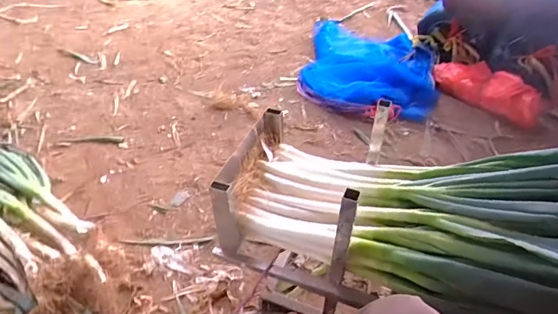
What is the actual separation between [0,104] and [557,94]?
1.773 meters

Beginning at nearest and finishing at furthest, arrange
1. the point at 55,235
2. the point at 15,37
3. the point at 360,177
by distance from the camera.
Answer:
the point at 360,177
the point at 55,235
the point at 15,37

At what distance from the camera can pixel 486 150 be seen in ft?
3.371

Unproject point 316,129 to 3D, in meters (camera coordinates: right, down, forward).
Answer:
(0.125, -0.092, 1.298)

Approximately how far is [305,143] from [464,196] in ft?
2.202

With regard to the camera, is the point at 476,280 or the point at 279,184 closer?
the point at 476,280

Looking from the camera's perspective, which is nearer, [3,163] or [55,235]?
[55,235]

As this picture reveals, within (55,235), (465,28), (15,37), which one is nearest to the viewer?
(55,235)

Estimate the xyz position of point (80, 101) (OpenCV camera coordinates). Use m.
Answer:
(-0.743, -0.208, 1.464)

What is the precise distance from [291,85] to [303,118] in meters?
0.175

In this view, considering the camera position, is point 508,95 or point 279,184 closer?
point 279,184

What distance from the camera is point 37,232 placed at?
0.921 meters

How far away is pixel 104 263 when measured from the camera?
35.74 inches

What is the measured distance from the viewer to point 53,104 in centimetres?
145.2

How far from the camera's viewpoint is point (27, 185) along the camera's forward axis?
1.048 metres

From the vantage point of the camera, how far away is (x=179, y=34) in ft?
5.903

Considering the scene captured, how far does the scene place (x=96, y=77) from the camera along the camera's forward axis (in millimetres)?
1587

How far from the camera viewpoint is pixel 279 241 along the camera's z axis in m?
0.764

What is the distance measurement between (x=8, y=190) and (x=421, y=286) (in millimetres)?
1002

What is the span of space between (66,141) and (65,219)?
424 millimetres

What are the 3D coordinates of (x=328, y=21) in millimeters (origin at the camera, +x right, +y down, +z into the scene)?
(218, -593, 1718)

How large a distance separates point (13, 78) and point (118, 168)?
0.760 meters

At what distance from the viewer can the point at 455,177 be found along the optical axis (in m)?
0.684
